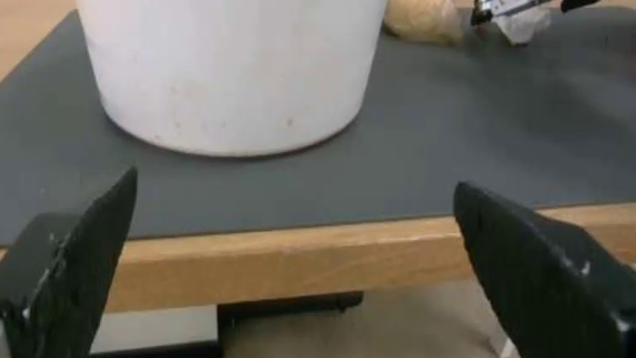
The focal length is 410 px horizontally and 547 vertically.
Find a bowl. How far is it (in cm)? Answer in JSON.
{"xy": [228, 23], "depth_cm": 19.3}
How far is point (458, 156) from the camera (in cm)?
25.2
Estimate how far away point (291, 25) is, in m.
0.200
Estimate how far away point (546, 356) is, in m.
0.091
